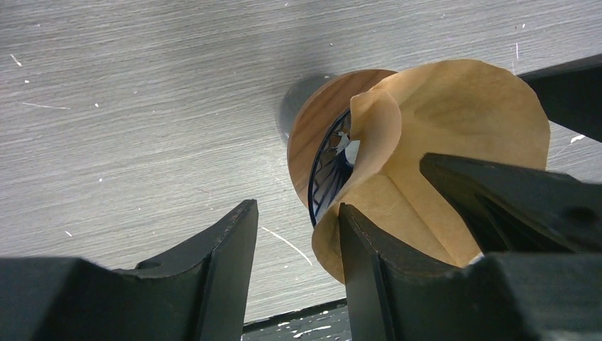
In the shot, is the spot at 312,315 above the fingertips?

no

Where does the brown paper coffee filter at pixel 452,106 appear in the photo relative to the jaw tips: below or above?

above

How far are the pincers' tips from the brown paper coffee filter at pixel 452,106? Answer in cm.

8 cm

